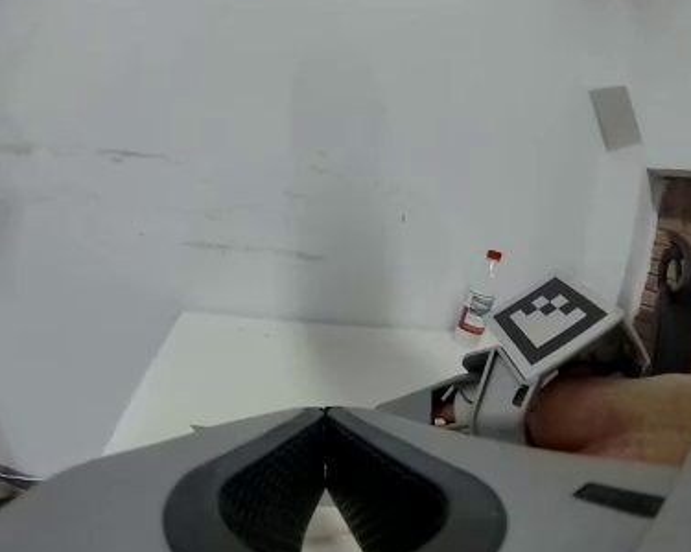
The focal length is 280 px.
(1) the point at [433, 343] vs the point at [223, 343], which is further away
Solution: point at [433, 343]
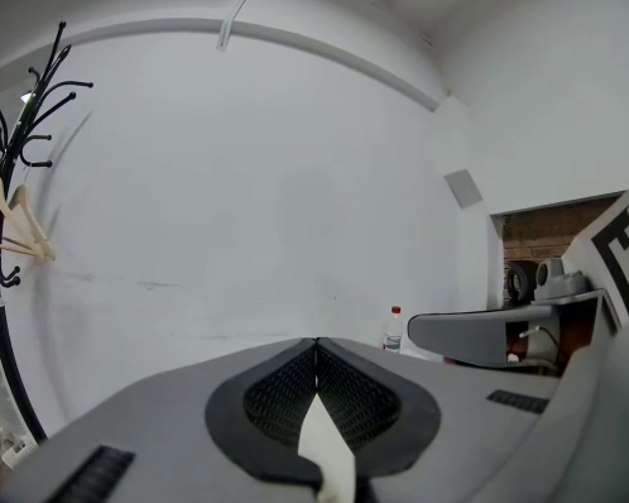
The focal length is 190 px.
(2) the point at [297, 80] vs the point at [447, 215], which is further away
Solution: point at [447, 215]
